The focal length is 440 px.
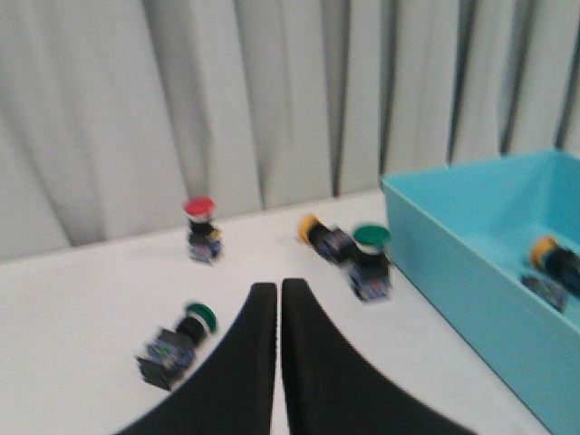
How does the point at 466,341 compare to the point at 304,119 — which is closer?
the point at 466,341

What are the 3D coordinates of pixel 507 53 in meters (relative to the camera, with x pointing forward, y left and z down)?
(0.696, -0.336, -0.223)

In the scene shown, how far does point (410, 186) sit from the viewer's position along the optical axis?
0.518 metres

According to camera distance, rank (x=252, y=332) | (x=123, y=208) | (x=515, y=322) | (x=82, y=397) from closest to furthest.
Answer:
(x=252, y=332)
(x=515, y=322)
(x=82, y=397)
(x=123, y=208)

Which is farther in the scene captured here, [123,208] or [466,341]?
[123,208]

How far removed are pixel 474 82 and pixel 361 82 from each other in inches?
7.80

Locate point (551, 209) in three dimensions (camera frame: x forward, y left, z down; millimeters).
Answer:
(568, -330, 16)

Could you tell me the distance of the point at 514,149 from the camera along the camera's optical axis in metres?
0.791

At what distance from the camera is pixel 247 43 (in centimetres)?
59.3

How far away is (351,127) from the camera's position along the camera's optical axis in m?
0.659

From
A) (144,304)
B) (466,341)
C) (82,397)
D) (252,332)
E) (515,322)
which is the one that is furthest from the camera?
(144,304)

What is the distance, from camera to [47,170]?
0.580 m

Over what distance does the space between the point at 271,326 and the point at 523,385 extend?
12.62 inches

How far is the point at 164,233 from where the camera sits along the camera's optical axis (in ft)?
2.065

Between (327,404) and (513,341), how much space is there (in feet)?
1.081

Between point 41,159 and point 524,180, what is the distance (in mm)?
608

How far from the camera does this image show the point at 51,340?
439mm

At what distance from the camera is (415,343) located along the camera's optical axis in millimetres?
400

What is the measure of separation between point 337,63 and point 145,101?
0.875 ft

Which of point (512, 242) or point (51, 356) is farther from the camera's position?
point (512, 242)

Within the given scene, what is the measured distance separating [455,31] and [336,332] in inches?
25.73

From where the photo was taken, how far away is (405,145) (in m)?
0.706

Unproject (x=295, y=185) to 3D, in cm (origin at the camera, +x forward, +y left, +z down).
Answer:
(67.9, -0.8, -1.8)
